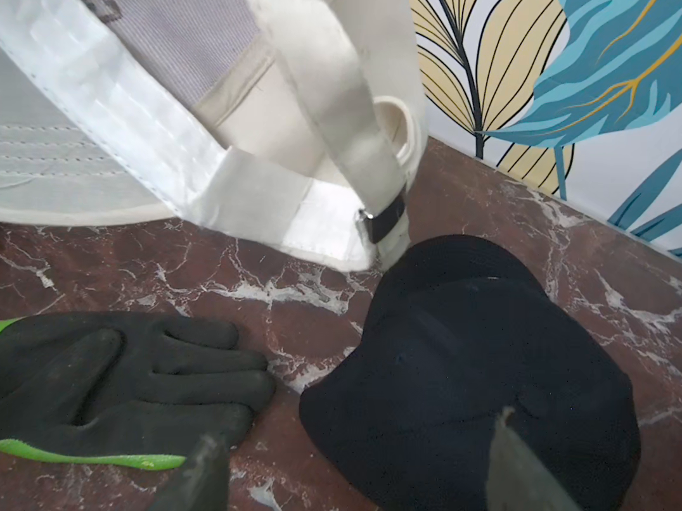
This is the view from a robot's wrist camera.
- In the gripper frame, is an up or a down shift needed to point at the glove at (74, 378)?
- In gripper coordinates, the vertical direction toward the glove at (74, 378) is down.
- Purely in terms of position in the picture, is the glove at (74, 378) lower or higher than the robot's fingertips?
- The glove at (74, 378) is higher in the picture.
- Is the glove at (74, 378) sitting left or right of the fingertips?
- Left, no doubt.
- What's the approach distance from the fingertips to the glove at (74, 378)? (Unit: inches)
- Roughly 5.3 in.
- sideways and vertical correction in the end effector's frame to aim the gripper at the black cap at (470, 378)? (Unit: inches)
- Shift 2.1 in to the right and 3.0 in down.
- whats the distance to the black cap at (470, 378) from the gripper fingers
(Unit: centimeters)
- It measures 13.0 cm.
